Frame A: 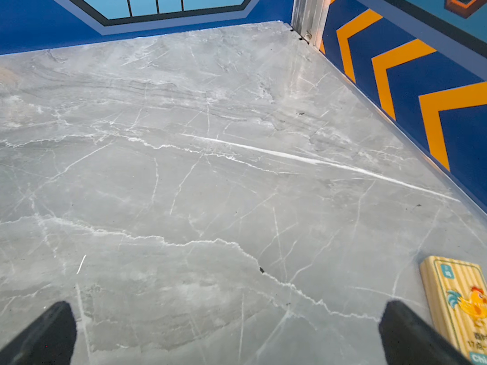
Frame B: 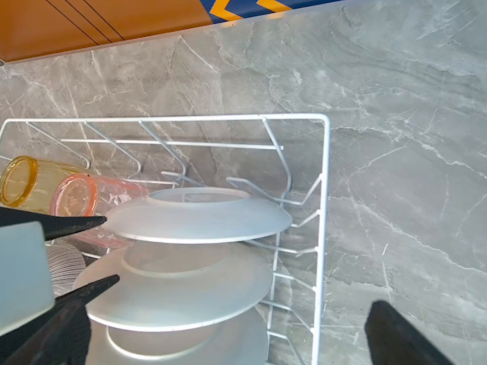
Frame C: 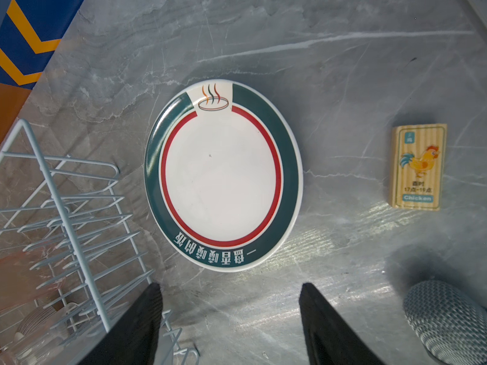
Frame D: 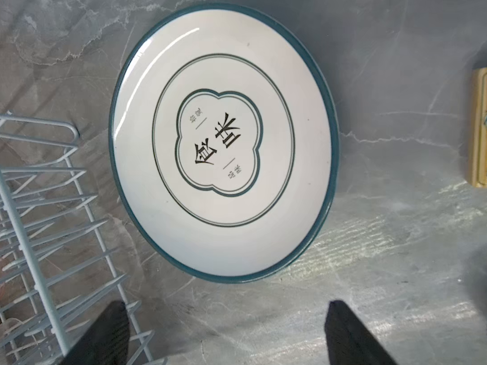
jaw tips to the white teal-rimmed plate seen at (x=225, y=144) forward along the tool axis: 13.1 cm
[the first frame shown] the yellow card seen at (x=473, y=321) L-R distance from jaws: right 13.1 cm
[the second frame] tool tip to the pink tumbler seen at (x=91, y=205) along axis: 19.9 cm
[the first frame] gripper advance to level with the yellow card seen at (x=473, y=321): 4.1 cm
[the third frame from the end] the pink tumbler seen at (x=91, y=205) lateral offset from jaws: left 14.6 cm
